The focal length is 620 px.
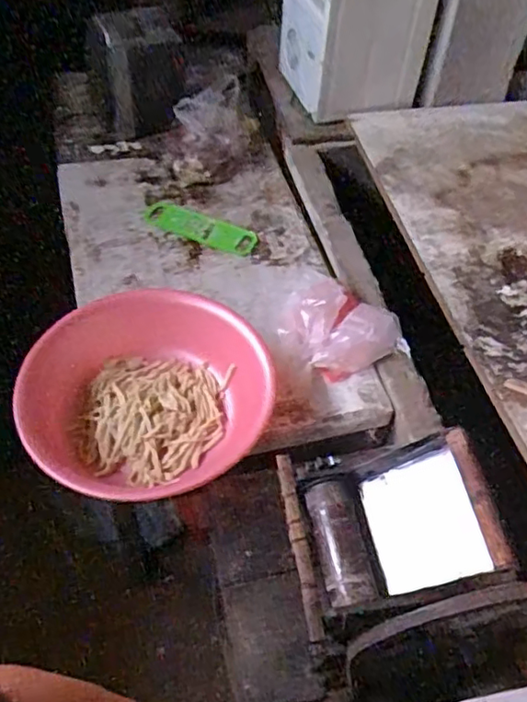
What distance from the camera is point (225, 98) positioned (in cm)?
170.2

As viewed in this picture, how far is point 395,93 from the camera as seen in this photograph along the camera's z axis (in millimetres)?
1951

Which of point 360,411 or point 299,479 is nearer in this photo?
point 299,479

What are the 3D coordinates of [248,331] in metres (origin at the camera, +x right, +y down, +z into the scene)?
(-0.027, -0.035, 1.135)

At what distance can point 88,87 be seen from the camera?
5.762ft

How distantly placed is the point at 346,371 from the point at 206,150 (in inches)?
30.35

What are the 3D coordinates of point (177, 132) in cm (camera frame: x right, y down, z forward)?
(-21.3, -54.6, 158.8)

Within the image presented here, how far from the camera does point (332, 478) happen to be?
2.504ft

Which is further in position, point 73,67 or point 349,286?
point 73,67

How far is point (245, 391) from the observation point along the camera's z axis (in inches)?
45.07

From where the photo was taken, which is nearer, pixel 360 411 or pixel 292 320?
pixel 360 411

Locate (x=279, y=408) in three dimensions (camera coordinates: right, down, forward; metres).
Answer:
(0.030, 0.109, 1.168)

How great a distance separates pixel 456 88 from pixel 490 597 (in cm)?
171.8

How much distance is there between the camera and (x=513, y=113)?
6.113ft

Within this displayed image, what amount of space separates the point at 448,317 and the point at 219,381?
487mm

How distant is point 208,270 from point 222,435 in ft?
1.455

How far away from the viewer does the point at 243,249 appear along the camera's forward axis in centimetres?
143.7

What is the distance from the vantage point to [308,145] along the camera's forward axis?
175.0cm

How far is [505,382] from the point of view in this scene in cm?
117.4

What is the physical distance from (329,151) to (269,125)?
17.7cm

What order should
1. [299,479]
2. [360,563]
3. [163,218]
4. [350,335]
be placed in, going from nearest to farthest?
[360,563], [299,479], [350,335], [163,218]

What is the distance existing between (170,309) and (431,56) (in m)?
1.186

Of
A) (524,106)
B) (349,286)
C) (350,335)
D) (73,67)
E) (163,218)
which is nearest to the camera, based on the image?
(350,335)
